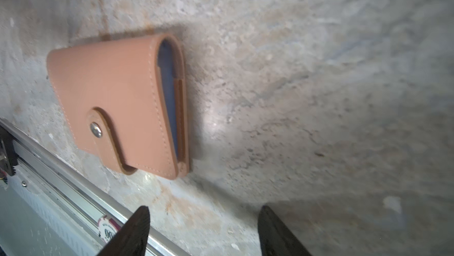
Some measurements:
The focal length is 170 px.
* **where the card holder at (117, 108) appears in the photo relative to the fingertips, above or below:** Above
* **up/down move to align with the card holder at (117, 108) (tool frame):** Up: 4.7 centimeters
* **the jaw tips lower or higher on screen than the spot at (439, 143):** Lower
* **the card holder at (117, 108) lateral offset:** Left: 4.8 centimeters
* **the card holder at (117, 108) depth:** 9.7 centimeters
